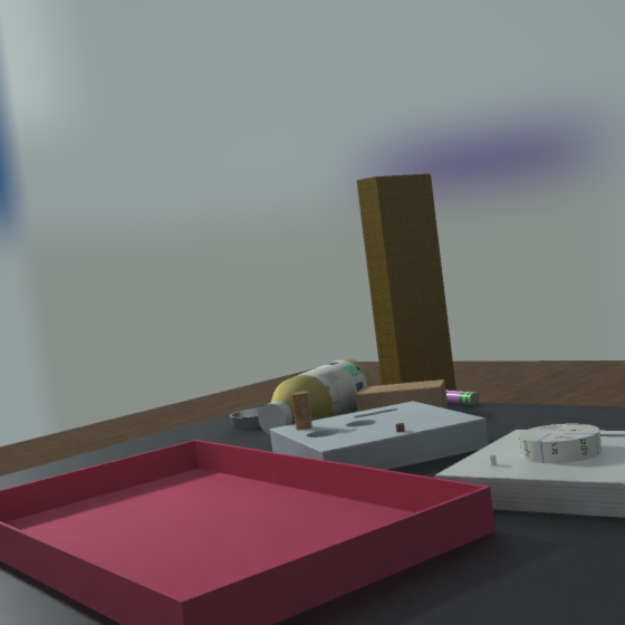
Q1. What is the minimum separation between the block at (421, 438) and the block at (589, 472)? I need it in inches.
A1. 1.8

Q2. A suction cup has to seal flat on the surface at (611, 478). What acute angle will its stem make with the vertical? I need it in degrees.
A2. 2

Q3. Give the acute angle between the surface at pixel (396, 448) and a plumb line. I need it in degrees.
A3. 0

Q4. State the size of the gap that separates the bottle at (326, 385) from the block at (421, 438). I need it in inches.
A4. 0.4

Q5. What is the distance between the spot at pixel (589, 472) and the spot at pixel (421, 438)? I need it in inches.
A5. 7.7

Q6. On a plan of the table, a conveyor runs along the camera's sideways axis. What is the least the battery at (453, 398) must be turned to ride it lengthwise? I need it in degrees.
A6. 56

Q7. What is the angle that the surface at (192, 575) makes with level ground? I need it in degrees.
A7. 0

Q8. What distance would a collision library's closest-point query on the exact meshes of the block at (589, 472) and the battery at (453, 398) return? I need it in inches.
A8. 9.3

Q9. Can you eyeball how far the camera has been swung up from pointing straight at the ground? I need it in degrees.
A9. 86

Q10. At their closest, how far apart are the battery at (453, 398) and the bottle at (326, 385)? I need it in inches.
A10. 2.8

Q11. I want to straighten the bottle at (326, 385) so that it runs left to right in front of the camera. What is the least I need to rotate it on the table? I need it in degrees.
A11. 64

